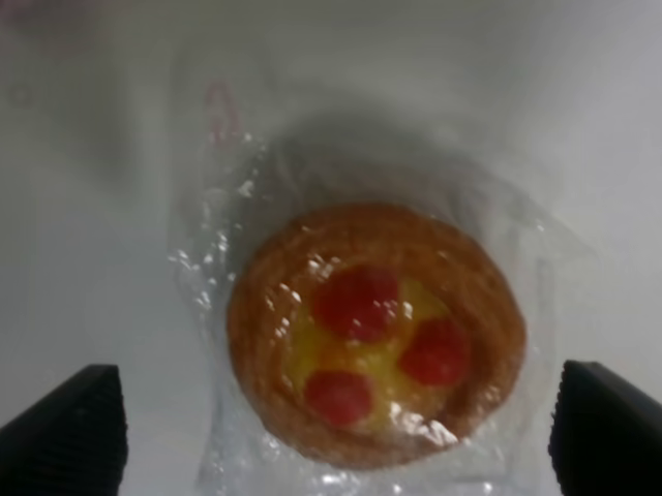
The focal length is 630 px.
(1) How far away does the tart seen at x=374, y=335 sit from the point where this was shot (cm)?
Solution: about 14.2 cm
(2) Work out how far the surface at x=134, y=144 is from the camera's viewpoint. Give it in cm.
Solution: about 14.9 cm
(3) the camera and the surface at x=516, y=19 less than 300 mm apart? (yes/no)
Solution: yes
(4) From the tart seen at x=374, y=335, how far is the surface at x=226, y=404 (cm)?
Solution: about 5.7 cm
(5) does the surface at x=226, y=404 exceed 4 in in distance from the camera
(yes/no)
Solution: yes
